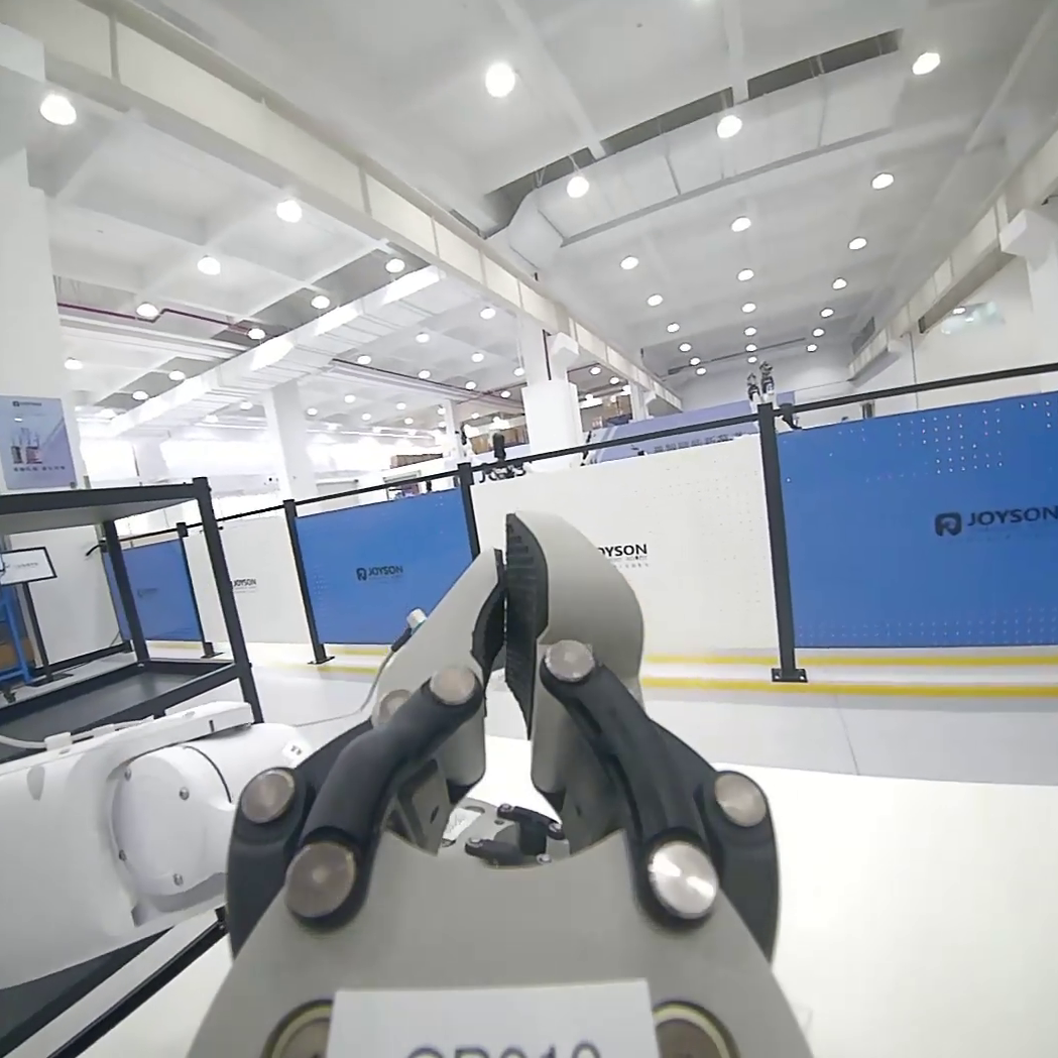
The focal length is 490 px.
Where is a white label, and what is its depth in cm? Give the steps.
Location: (572, 1019)
Opposite edges: (332, 1019), (652, 1019)
Apparent size = 652 - 332 = 320 px
Real size ~ 3.2 cm
Distance = focal length * real size / apparent size = 490 * 3.2 / 320 = 4.9 cm
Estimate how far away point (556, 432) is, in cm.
511.8
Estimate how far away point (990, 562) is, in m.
1.691
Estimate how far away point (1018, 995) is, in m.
0.280
